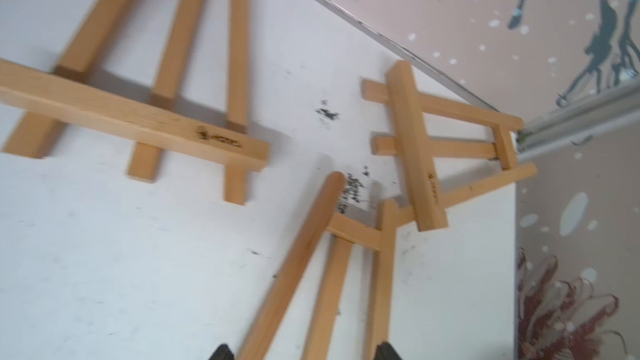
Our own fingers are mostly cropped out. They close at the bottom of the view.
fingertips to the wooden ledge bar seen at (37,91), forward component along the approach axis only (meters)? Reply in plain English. The forward distance from the fingertips along the gripper's axis to the wooden ledge bar seen at (37,91) is 0.132 m.
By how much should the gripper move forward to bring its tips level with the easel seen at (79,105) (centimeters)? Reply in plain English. The fingertips would come level with the easel seen at (79,105) after a forward move of 13.6 cm.
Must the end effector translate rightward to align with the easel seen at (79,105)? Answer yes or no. no
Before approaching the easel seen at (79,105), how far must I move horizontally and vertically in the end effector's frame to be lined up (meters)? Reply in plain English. The sideways and vertical offset from the gripper's axis to the easel seen at (79,105) is 0.159 m left and 0.055 m up.
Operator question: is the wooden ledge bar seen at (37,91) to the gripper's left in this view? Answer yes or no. yes
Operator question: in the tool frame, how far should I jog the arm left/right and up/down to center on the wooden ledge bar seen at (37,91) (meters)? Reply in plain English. To center the wooden ledge bar seen at (37,91) on the tool axis, the gripper moves 0.180 m left and 0.064 m up.
